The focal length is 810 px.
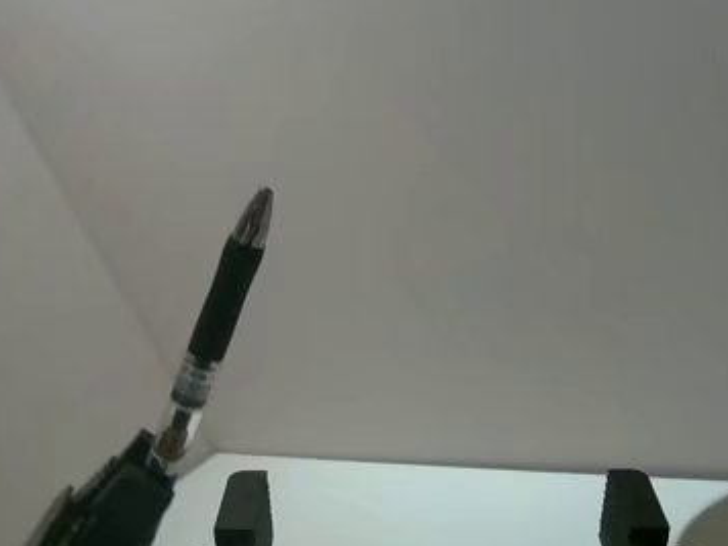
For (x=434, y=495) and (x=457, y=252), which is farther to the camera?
(x=434, y=495)

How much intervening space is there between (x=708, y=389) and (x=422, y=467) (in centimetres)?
29.6

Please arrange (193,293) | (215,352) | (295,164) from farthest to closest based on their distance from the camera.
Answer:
(193,293), (295,164), (215,352)

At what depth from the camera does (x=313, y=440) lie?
0.833 meters

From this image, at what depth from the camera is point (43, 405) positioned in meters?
0.864

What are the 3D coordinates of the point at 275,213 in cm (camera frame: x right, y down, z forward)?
(-7.4, -4.9, 68.4)

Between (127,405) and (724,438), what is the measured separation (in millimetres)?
670

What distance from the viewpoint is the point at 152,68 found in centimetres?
69.8

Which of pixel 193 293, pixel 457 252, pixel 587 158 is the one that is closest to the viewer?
pixel 587 158

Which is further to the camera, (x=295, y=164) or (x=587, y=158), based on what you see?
(x=295, y=164)

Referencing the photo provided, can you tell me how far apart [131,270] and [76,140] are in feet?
0.528

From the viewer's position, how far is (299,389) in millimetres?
803

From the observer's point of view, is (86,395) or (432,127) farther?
(86,395)

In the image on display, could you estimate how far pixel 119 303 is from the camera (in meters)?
0.940

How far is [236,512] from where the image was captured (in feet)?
0.517

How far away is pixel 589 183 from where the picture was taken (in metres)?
0.460

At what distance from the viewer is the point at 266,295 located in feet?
2.487

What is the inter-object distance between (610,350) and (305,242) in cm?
27.6

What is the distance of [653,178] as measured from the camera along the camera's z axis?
431mm

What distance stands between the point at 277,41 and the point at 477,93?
0.560 feet

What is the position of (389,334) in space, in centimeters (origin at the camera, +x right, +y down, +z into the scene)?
(2.1, 5.1, 65.9)

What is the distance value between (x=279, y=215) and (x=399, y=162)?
6.34 inches

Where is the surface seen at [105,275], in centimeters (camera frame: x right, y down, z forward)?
(-29.8, 0.4, 93.5)
